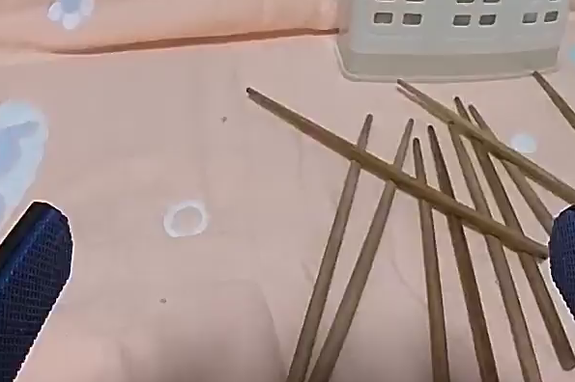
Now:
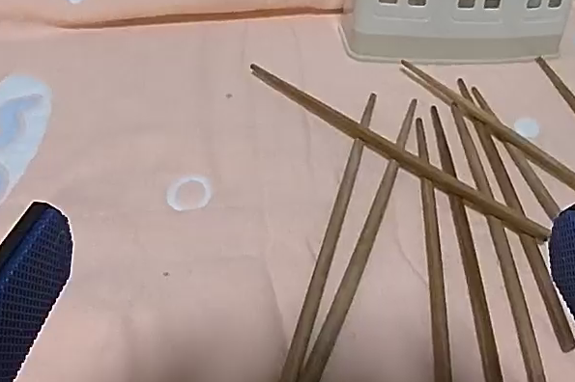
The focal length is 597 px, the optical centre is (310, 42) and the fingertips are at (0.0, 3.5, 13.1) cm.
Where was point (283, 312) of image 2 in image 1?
[281, 336]
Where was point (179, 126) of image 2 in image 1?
[174, 151]
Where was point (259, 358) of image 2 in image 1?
out of view
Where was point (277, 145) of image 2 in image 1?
[273, 168]
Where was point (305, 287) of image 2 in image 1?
[304, 311]
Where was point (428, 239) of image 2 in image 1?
[426, 260]
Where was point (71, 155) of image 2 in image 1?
[67, 181]
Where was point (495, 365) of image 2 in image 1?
out of view
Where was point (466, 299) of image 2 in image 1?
[464, 319]
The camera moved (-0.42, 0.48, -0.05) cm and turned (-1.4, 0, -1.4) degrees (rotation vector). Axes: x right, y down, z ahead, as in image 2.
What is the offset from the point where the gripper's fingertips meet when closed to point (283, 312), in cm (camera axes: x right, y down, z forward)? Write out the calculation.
Match in image 1: (281, 336)
Lens distortion: too large to triangulate
Depth ≈ 25.8 cm
Right of the camera ≈ -1.3 cm
Down from the camera ≈ 12.6 cm
Offset = (right, down, depth) − fingertips = (-1.3, 12.6, 25.8) − (0.0, 3.5, 13.1) = (-1.3, 9.1, 12.7) cm
Would the fingertips close on that exact spot? no
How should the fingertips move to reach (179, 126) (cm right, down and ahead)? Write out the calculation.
Match in image 1: (174, 151)
Lens distortion: small
With the camera's turn undone = (174, 151) rotated by (1.4, 0, 1.4) degrees = (172, 133)
Disparity in x = 172 − 179 = -7 px, too small to triangulate
Depth ≈ 37.9 cm
Right of the camera ≈ -8.5 cm
Down from the camera ≈ 5.5 cm
Offset = (right, down, depth) − fingertips = (-8.5, 5.5, 37.9) − (0.0, 3.5, 13.1) = (-8.5, 2.0, 24.8) cm
Would the fingertips close on that exact spot? no
